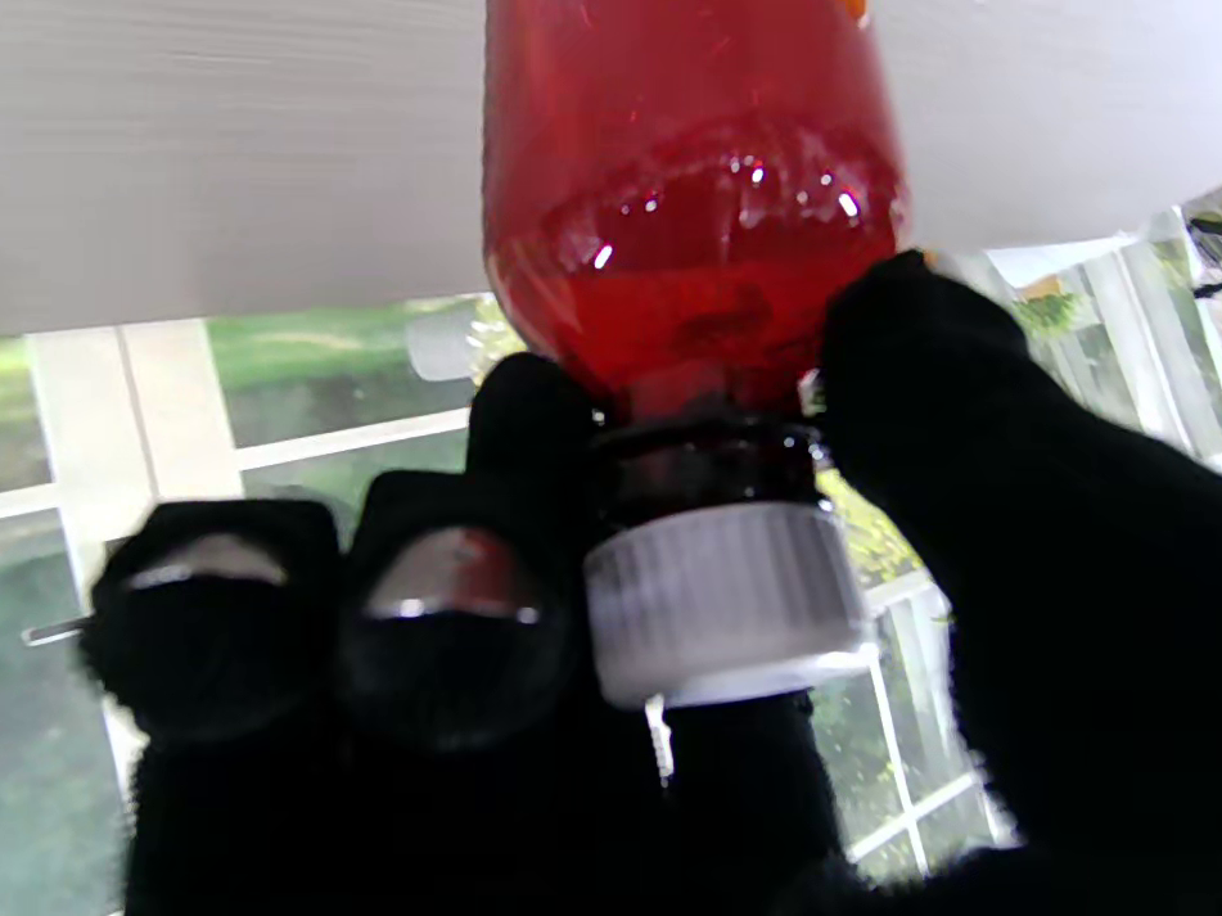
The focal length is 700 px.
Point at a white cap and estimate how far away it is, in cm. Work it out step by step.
Pixel: (730, 618)
Edges: (591, 624), (856, 583)
Size in the image = sqrt((856 - 591)**2 + (624 - 583)**2) = 268 px
True size ~ 2.9 cm
Distance = focal length * true size / size in the image = 700 * 2.9 / 268 = 7.6 cm
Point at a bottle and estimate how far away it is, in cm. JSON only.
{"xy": [611, 179], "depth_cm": 8.1}
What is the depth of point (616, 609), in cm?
7.7
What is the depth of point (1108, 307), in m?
0.96
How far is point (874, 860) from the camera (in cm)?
55.6
